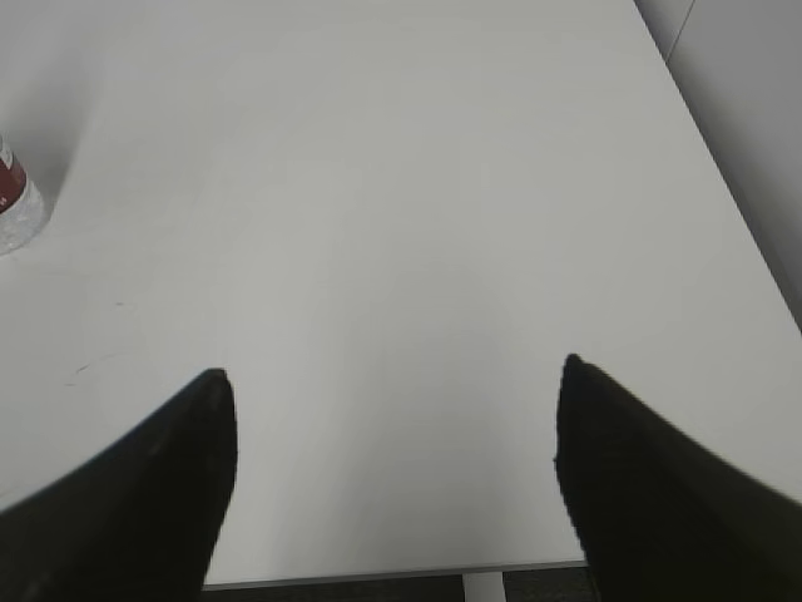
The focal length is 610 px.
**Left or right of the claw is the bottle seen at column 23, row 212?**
left

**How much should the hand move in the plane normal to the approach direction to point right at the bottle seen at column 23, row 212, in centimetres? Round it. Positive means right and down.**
(-23, 5)

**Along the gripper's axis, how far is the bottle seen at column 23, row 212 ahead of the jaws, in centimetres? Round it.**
29

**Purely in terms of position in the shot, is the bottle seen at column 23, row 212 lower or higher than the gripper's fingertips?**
higher

